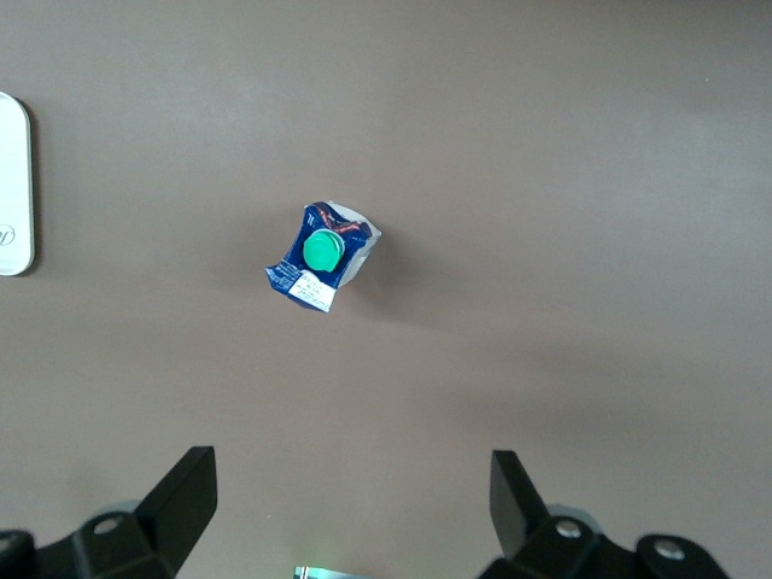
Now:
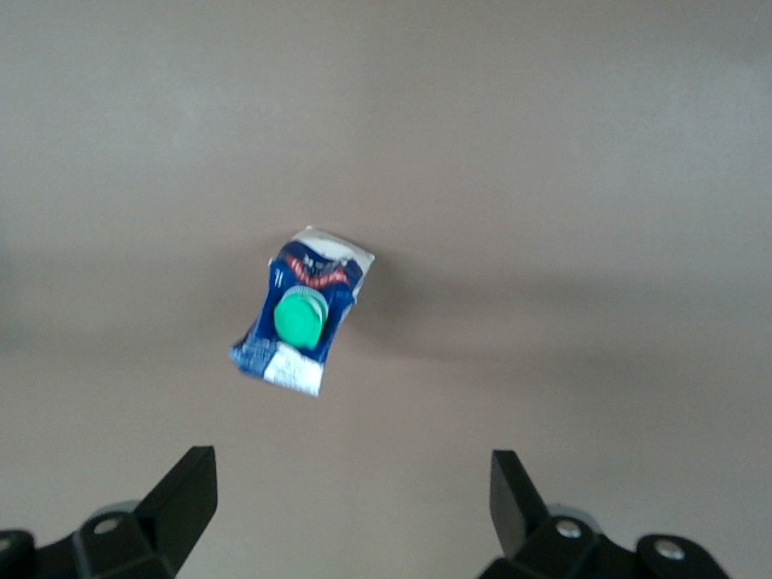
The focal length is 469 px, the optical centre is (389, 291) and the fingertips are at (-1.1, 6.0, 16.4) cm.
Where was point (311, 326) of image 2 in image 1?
[331, 256]
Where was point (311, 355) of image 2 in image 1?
[328, 281]
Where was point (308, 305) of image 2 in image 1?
[331, 240]
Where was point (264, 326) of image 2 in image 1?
[295, 254]
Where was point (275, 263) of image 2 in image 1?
[309, 208]
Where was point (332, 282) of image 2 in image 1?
[349, 230]
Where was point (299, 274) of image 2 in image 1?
[325, 221]
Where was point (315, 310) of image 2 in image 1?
[335, 245]
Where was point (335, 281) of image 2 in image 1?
[352, 229]
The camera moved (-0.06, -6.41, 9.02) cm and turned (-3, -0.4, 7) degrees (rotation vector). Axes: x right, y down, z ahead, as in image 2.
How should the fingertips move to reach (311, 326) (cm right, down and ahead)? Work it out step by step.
Match in image 1: (331, 256)
Lens distortion: small
With the camera's turn undone = (331, 256) rotated by (3, 0.4, -7) degrees = (329, 238)
Parallax in y = 238 − 326 = -88 px
Pixels from centre = 238 − 291 = -53 px
Depth = (focal length × move down − pixels from centre × move ahead) / parallax = (469 × (-6.41) − (-53) × 9.02) / (-88) = (-3006.29 − (-478.06)) / (-88) = -2528.23 / (-88) = 28.7 cm
Right of the camera = (x − centre x) × depth / focal length = (311 − 389) × 28.7 / 469 = -4.8 cm
Down from the camera = (y − centre y) × depth / focal length = (326 − 291) × 28.7 / 469 = 2.1 cm
Offset = (right, down, depth) − fingertips = (-4.8, 2.1, 28.7) − (-1.1, 6.0, 16.4) = (-3.7, -3.9, 12.3) cm
Would the fingertips close on that exact spot? no
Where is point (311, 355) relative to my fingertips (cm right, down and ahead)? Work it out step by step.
Match in image 1: (328, 281)
Lens distortion: small
With the camera's turn undone = (328, 281) rotated by (3, 0.4, -7) degrees = (329, 264)
Parallax in y = 264 − 355 = -91 px
Pixels from centre = 264 − 291 = -27 px
Depth = (focal length × move down − pixels from centre × move ahead) / parallax = (469 × (-6.41) − (-27) × 9.02) / (-91) = (-3006.29 − (-243.54)) / (-91) = -2762.75 / (-91) = 30.4 cm
Right of the camera = (x − centre x) × depth / focal length = (311 − 389) × 30.4 / 469 = -5.1 cm
Down from the camera = (y − centre y) × depth / focal length = (355 − 291) × 30.4 / 469 = 4.1 cm
Offset = (right, down, depth) − fingertips = (-5.1, 4.1, 30.4) − (-1.1, 6.0, 16.4) = (-4.0, -1.9, 14.0) cm
Would the fingertips close on that exact spot? no
